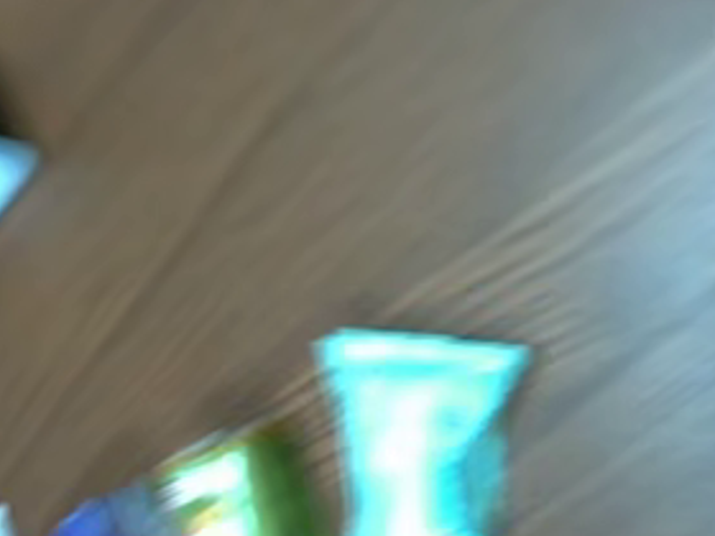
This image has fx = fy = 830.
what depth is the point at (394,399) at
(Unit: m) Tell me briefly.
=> It's about 0.348m away.
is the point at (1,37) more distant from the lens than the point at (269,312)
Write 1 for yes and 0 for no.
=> 1
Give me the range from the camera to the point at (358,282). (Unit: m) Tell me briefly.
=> Roughly 0.391m.
